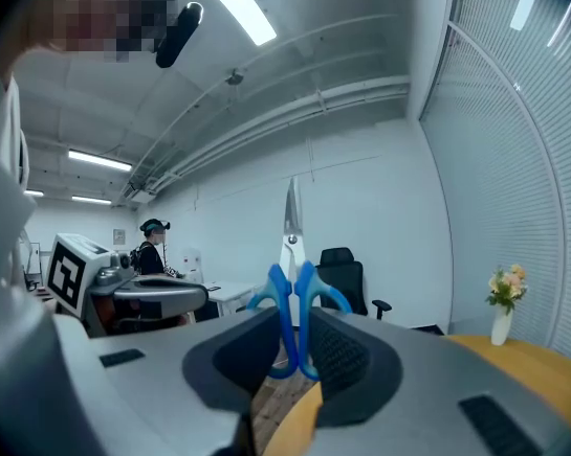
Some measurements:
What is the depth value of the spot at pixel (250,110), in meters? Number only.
2.22
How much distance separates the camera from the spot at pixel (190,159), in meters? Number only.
2.29
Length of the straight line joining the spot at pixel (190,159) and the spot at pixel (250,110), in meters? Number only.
1.28
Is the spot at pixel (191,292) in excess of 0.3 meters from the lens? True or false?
false
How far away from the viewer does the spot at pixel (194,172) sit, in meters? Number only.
3.12
